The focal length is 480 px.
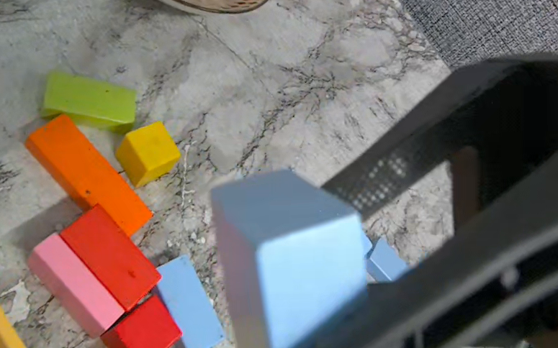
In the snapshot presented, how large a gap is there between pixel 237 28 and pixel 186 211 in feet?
0.630

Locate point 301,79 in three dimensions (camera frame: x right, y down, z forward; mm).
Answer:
(25, -92, 491)

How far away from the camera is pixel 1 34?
13.42 inches

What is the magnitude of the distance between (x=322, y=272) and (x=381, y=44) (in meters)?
0.569

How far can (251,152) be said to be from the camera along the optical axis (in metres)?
0.420

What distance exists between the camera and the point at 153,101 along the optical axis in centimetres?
38.6

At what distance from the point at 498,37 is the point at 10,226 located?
66.3 cm

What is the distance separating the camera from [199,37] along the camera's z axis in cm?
43.7

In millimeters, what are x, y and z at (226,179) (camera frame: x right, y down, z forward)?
(-41, 3, 395)

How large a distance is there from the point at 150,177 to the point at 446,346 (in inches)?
12.02

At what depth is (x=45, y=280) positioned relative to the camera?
0.946 feet

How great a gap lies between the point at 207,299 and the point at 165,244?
0.156 ft

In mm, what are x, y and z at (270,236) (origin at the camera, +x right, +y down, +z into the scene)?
(-1, 8, 68)

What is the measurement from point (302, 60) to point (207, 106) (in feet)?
0.456

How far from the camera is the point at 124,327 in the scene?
11.22 inches

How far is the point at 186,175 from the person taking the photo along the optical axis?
37.8 cm

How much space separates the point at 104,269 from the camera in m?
0.291

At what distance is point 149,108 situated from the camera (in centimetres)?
38.2
